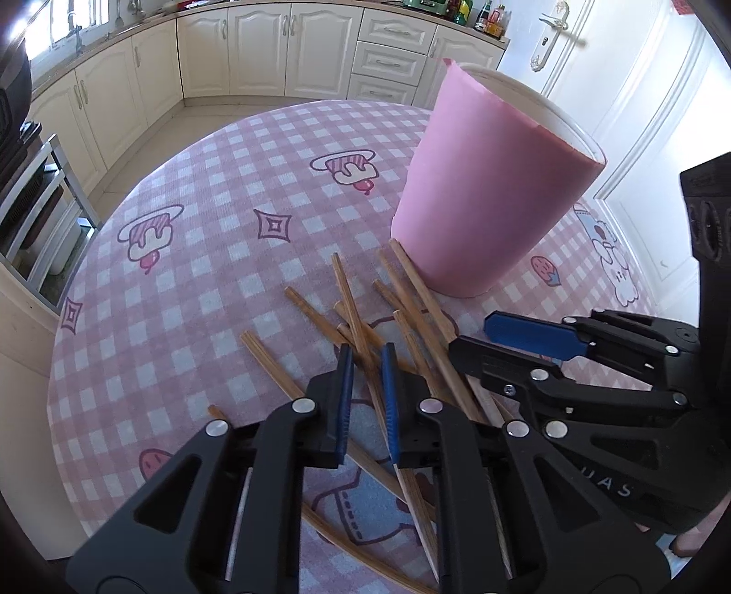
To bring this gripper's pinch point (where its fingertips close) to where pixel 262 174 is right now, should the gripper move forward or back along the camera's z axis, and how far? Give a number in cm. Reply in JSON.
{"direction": "forward", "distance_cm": 3.6}

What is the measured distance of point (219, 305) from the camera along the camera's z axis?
0.388 ft

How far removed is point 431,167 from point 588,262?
0.190 meters

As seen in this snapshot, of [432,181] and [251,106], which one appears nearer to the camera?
[432,181]

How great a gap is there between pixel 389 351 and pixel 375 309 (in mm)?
27

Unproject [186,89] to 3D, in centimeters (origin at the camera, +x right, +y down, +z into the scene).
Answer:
(-126.0, -133.1, 130.0)

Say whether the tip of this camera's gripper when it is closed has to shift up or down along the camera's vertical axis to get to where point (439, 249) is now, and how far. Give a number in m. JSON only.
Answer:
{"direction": "up", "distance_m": 0.049}

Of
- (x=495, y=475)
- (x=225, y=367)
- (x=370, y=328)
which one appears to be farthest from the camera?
(x=370, y=328)

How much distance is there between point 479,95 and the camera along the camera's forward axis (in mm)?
67

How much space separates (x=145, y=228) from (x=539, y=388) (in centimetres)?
21.1

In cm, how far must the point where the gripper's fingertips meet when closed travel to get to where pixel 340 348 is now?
1.7

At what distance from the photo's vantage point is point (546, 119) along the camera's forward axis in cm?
9.4

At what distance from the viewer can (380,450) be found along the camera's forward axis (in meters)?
0.100

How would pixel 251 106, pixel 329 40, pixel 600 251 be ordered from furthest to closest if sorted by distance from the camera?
pixel 251 106 > pixel 329 40 > pixel 600 251

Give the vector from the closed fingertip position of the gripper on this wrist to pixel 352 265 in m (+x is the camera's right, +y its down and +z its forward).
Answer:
(-0.008, -0.043, 0.012)

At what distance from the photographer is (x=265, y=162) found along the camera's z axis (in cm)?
17.2

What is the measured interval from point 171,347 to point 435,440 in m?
0.114

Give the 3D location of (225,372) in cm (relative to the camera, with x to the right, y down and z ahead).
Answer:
(-6.0, 3.8, 10.4)

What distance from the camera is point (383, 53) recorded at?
1177 mm

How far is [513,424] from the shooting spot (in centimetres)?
6.6

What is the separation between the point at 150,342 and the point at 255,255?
0.070m

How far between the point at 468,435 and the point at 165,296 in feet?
0.461

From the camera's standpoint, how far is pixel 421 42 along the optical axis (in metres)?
1.085

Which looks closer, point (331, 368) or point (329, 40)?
point (331, 368)

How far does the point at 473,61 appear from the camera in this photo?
1.126m

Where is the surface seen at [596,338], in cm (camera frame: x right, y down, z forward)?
(10.2, 2.5, 9.3)
